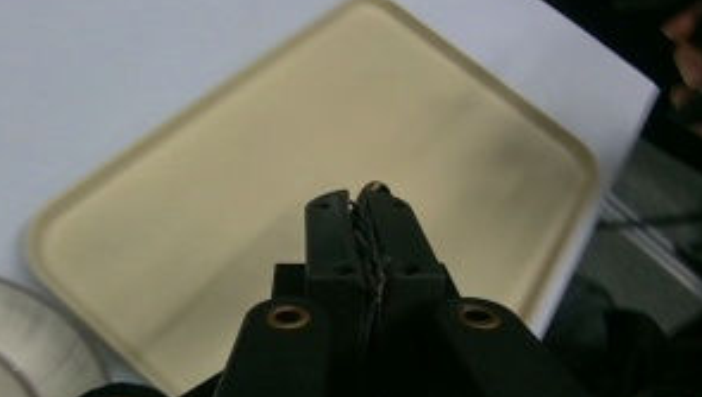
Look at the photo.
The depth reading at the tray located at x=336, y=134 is 39 centimetres.
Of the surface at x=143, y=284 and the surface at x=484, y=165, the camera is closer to the surface at x=143, y=284.
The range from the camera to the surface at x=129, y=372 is 25 centimetres.
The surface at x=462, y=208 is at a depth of 39 centimetres.
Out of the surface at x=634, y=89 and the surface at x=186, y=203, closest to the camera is the surface at x=186, y=203.
